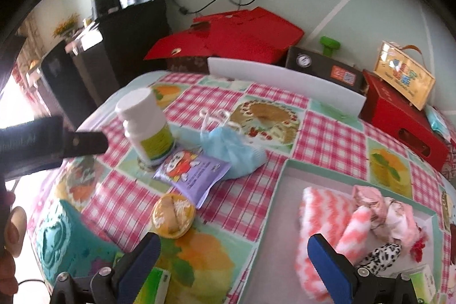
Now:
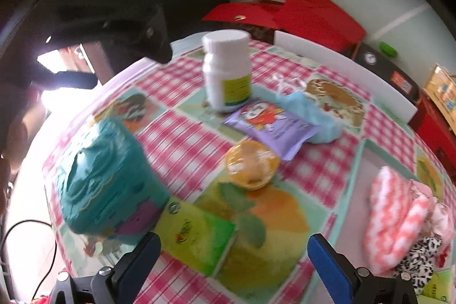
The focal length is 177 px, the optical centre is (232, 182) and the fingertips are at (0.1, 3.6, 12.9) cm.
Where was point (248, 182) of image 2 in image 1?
[169, 233]
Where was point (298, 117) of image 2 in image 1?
[212, 158]
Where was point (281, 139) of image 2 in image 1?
[194, 187]
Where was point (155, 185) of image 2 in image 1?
[100, 248]
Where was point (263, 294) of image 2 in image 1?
out of view
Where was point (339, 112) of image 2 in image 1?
[267, 133]
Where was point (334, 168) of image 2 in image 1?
[257, 199]
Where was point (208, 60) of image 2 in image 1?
[125, 126]
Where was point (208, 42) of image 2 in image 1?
[119, 111]
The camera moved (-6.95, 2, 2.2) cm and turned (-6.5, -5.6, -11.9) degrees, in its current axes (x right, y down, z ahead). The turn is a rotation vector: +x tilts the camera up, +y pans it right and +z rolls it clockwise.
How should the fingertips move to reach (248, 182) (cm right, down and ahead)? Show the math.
Same point in image 1: (169, 233)
Lens distortion: too large to triangulate
Estimated depth ~ 15.6 cm
Right of the camera = (x - centre x) * depth / focal length = (248 - 232) * 15.6 / 177 = 1.4 cm
Down from the camera = (y - centre y) * depth / focal length = (182 - 182) * 15.6 / 177 = 0.0 cm
From the fingertips = (right, down, depth) - fingertips = (1.4, 0.0, 15.6) - (0.1, 3.6, 12.9) = (1.3, -3.6, 2.7) cm
Between the fingers? no
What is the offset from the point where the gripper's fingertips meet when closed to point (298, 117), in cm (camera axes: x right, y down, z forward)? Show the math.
Same point in image 1: (212, 158)
Lens distortion: too large to triangulate
Estimated depth ~ 17.8 cm
Right of the camera ~ 7.3 cm
Down from the camera ~ -7.3 cm
From the fingertips = (right, down, depth) - fingertips = (7.3, -7.3, 17.8) - (0.1, 3.6, 12.9) = (7.2, -10.9, 4.9) cm
Between the fingers? no
